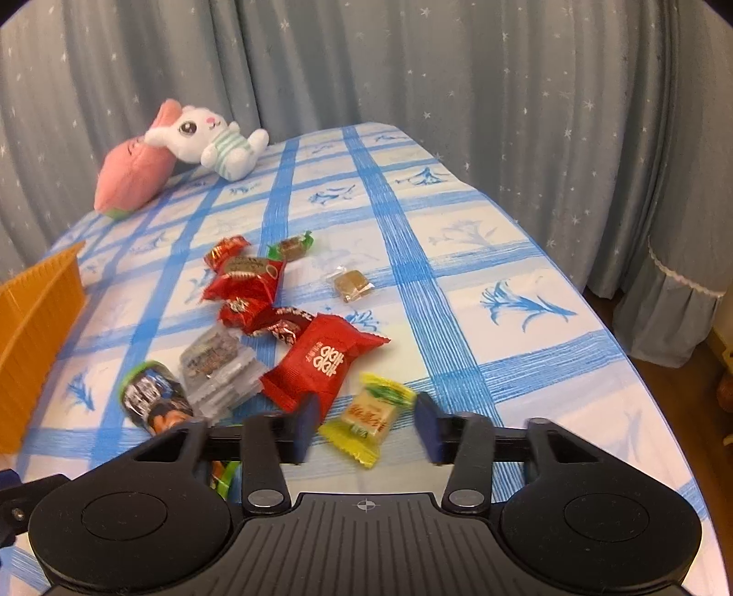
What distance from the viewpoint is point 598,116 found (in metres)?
0.665

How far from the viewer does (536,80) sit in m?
0.675

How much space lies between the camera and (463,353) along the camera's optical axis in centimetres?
19.5

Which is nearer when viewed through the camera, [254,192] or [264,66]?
[254,192]

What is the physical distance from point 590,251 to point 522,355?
1.028 meters

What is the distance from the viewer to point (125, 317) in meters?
0.275

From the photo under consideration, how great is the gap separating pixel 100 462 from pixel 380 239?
0.288 meters

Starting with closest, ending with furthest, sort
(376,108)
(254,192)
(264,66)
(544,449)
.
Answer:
(544,449), (254,192), (264,66), (376,108)

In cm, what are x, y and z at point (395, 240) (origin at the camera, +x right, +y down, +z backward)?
(2.6, -6.7, -29.3)

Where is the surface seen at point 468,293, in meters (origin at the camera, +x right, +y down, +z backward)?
(0.071, -0.017, -0.231)

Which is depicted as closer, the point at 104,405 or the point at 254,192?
the point at 104,405

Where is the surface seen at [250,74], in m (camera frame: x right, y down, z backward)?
(-0.254, -0.534, -0.585)

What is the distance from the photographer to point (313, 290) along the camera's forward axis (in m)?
0.259

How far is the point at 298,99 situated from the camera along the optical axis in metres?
0.612

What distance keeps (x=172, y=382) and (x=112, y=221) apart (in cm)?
54.1

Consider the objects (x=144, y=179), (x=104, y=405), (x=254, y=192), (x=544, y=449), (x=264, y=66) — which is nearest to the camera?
(x=544, y=449)

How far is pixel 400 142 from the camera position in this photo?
511 mm

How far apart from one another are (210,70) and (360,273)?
0.637 m

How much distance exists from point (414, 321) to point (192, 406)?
14.2 cm

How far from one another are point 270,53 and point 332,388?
2.390 feet

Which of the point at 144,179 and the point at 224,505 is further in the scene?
the point at 144,179

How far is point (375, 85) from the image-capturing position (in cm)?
65.8

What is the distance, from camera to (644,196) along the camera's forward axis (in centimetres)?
84.8
